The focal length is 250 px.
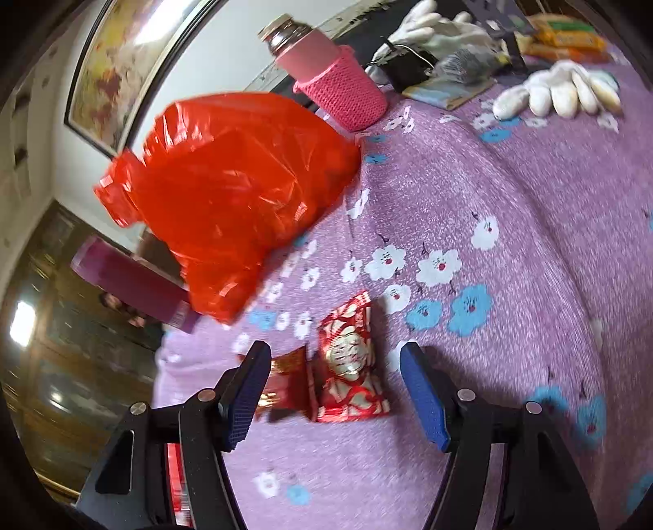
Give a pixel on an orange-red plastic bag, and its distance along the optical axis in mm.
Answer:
(229,203), 209 mm

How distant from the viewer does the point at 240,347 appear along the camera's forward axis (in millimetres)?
222

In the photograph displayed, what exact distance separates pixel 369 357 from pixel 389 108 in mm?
293

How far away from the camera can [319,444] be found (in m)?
0.125

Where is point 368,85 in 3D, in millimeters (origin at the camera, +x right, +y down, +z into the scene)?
(41, -228, 227)

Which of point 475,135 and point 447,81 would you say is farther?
point 447,81

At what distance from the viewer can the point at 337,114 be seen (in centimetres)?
25.5

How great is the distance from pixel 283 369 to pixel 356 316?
0.055 m

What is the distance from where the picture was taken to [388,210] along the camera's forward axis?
0.548 feet

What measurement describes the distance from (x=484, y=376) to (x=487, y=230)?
0.247 ft

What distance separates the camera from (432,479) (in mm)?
79

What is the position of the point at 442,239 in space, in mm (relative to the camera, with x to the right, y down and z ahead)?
(63, -23, 133)

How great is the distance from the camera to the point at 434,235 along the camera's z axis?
138mm

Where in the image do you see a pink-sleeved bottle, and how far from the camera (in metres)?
(326,77), 0.207 metres

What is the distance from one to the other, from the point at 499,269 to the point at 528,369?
51 millimetres

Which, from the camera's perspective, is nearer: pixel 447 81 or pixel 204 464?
pixel 204 464

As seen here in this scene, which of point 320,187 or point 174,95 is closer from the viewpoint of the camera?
point 320,187

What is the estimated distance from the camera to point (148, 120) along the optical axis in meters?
1.190

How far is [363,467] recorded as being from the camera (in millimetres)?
103
